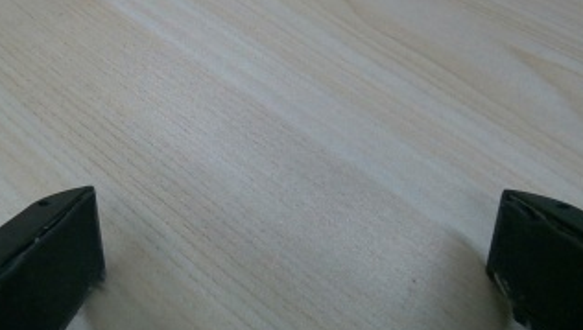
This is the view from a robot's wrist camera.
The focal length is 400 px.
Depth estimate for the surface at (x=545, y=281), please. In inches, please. 3.1 inches.
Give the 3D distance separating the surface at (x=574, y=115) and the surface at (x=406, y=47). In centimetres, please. 6.3 centimetres.
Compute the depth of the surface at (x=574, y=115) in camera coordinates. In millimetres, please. 151 millimetres.
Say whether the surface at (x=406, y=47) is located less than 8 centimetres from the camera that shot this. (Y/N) N.
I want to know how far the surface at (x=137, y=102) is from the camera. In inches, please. 5.6 inches.
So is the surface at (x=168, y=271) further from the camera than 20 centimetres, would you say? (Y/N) N.
